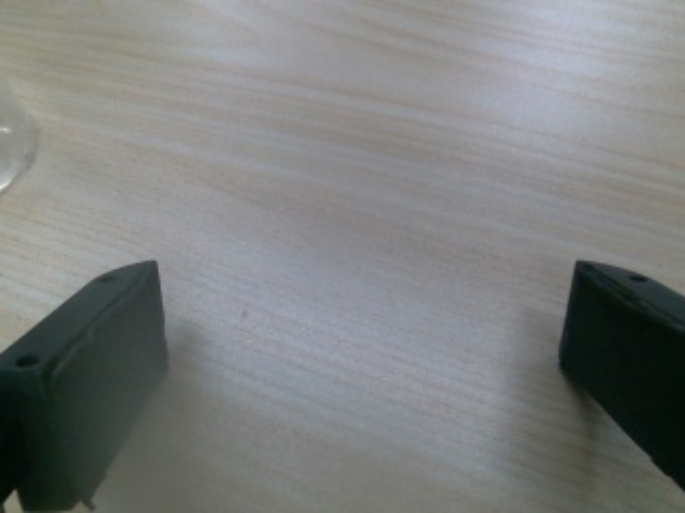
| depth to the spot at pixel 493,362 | 10.7 centimeters |
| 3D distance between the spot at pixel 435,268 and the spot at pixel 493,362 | 2.6 centimeters |
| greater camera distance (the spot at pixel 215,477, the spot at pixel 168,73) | the spot at pixel 168,73 |
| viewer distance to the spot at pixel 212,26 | 15.7 centimeters |
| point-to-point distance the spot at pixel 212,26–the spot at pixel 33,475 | 14.5 centimeters |
